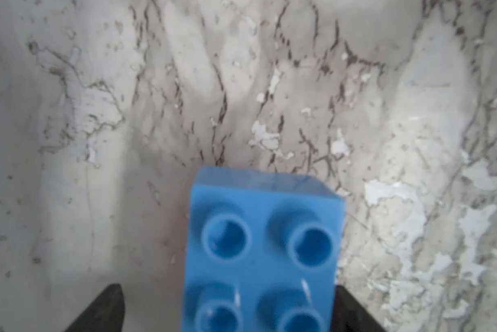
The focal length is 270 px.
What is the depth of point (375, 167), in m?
0.09
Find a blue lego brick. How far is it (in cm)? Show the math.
Pixel: (266, 222)
Edges: (185, 272), (334, 283)
Apparent size = sqrt((334 - 185)^2 + (283 - 272)^2) = 149 px
Physical size ≈ 3.8 cm
Distance = focal length * physical size / apparent size = 270 * 3.8 / 149 = 6.9 cm
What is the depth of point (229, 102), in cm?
9.2
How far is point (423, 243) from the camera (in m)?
0.10
